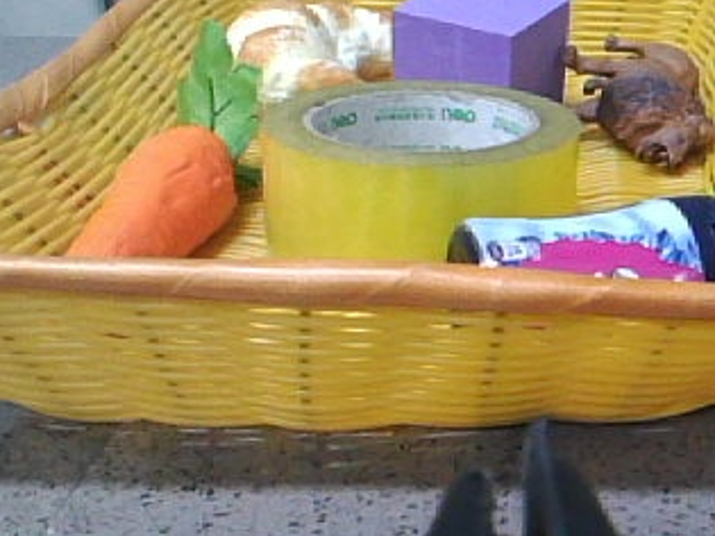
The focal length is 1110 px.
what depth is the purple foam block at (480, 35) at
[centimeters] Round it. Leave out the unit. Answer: 46
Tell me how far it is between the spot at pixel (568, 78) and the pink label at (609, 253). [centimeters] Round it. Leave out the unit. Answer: 26
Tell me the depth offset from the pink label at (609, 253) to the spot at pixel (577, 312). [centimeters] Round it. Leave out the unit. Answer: -4
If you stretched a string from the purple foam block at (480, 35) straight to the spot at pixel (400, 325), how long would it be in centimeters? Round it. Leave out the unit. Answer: 23
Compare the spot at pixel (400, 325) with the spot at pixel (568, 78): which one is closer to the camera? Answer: spot at pixel (400, 325)
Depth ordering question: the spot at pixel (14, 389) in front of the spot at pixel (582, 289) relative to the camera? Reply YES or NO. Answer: NO
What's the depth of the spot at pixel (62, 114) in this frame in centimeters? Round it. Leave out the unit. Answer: 44
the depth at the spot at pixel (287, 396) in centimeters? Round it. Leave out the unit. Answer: 29
